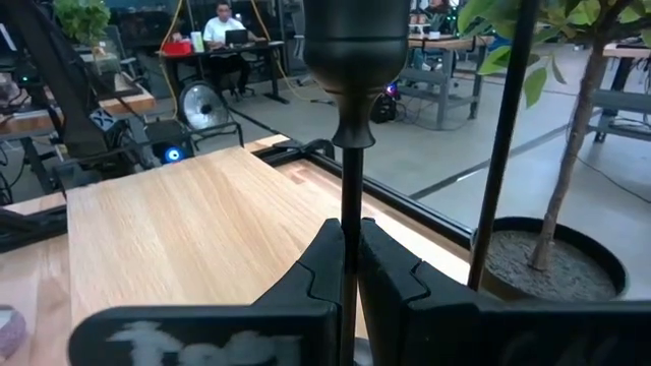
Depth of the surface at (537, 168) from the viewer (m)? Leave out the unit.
2.505
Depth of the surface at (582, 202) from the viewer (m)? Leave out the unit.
2.052
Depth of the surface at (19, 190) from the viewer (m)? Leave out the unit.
2.320
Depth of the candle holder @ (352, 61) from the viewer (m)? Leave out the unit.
0.083
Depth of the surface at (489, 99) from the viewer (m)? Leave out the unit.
4.180
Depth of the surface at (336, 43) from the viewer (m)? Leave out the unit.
0.083
